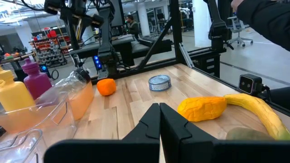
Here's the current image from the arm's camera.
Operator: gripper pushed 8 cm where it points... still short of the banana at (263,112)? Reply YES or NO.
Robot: YES
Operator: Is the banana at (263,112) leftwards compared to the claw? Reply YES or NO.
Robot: NO
